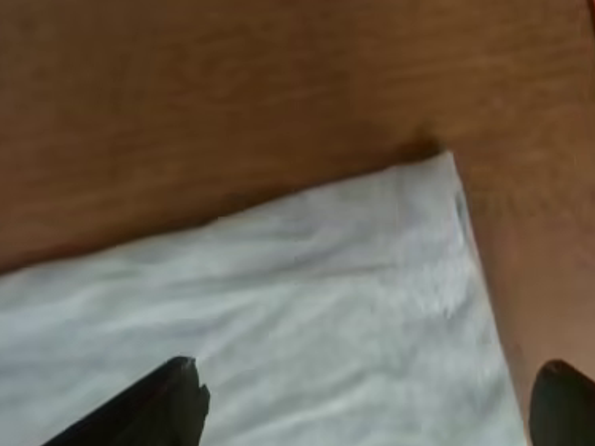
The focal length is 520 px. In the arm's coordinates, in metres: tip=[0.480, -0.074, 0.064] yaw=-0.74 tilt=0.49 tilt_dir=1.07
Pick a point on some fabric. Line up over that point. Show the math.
Fabric: at (318, 295)
Spot straight below the gripper: (394, 315)
Offset right in the picture ≈ -0.024 m
Offset up in the picture ≈ 0.006 m
Picture right, in the arm's axes = (cos(yaw), sin(yaw)) = (cos(-0.74), sin(-0.74)) = (0.738, -0.674)
Picture up, in the arm's axes = (-sin(yaw), cos(yaw)) = (0.674, 0.738)
Move = offset right × picture right + offset up × picture up = -0.024 × (0.738, -0.674) + 0.006 × (0.674, 0.738) = (-0.014, 0.021) m
Goal = tip + move = (0.480, -0.074) + (-0.014, 0.021) = (0.466, -0.053) m
Distance to move = √((-0.014)² + 0.021²) = 0.025 m
Lined up already (within 0.02 m)? 0.025 ≥ 0.02, so no
